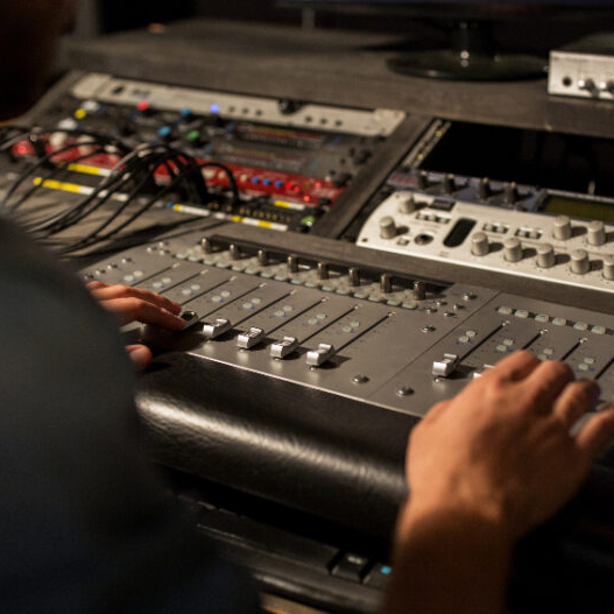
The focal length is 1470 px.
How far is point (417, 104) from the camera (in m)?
1.571
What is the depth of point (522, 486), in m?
1.011
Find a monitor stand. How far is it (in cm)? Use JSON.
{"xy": [468, 58], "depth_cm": 165.2}
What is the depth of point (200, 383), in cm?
119.1
